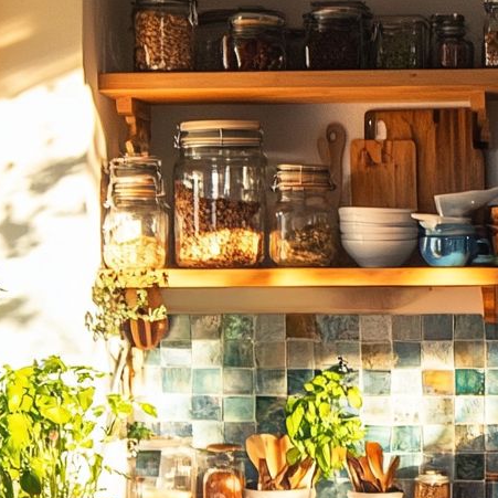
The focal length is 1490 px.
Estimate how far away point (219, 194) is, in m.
3.133
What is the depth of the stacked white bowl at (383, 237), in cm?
310.9
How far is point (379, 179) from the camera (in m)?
3.303
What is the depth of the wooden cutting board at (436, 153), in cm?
330.1
